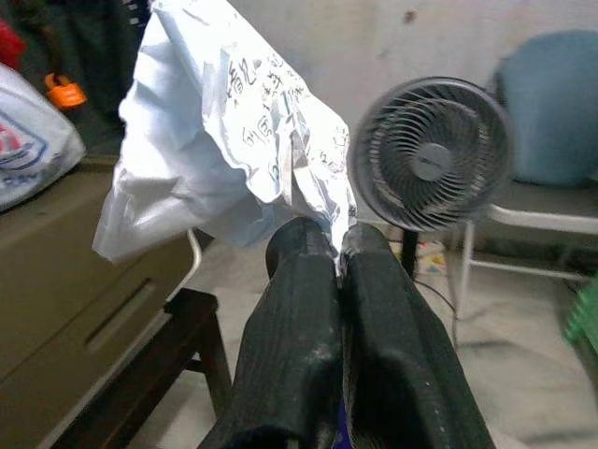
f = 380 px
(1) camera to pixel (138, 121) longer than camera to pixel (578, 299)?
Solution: No.
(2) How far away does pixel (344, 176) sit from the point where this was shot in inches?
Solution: 4.3 inches.
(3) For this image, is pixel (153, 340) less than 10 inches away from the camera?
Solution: No.
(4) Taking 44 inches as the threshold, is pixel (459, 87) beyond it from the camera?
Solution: No.
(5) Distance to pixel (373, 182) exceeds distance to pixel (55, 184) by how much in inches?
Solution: 4.5 inches.
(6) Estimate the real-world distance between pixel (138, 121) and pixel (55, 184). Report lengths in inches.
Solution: 22.0 inches.
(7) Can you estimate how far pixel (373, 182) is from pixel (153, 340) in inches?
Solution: 18.1 inches.
